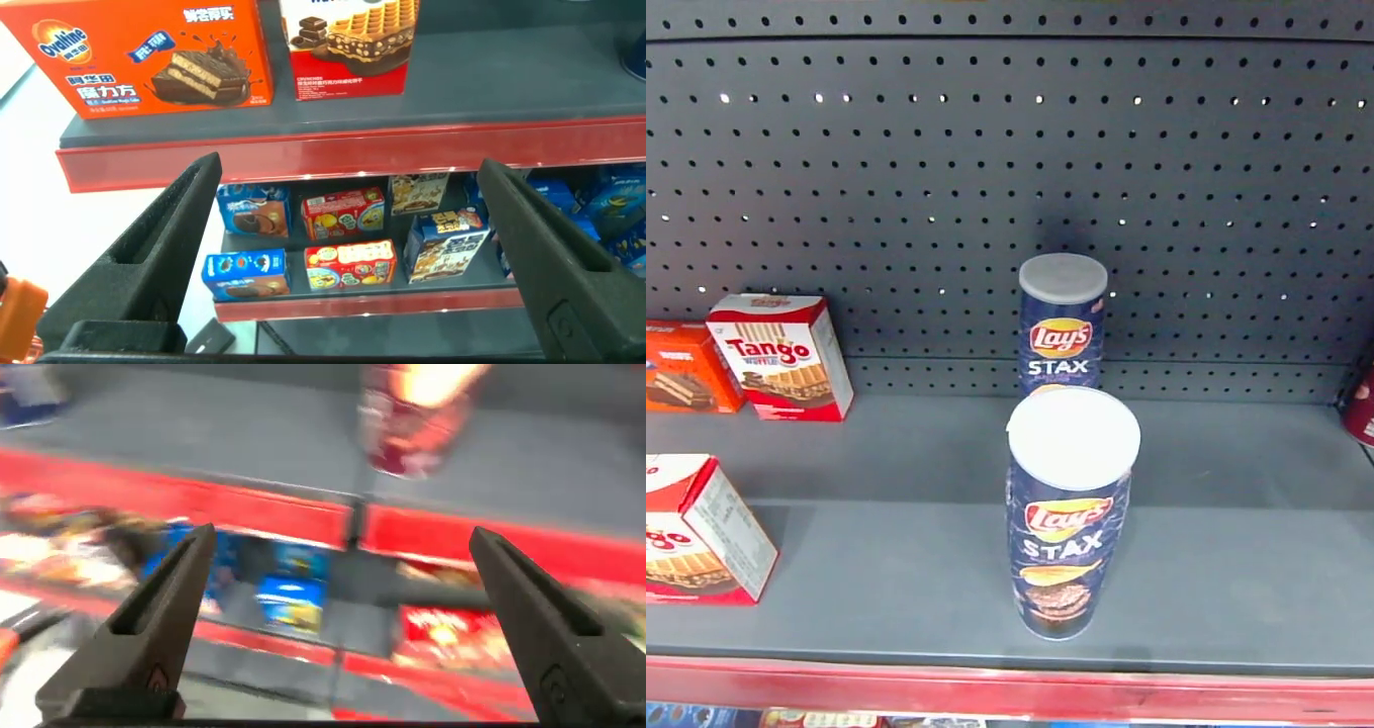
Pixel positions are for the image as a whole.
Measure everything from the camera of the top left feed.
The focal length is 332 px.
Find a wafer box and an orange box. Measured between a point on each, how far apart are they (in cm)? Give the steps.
Wafer box: at (347, 45), depth ≈ 23.9 cm
Orange box: at (151, 55), depth ≈ 23.3 cm
Offset across the image ≈ 14.0 cm
Depth offset = 23.9 - 23.3 = 0.6 cm
Distance = √(offset across the image² + depth offset²) = √(14.0² + 0.6²) = 14.0 cm
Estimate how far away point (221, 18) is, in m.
0.215
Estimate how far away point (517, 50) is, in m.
0.324
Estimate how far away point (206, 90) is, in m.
0.257
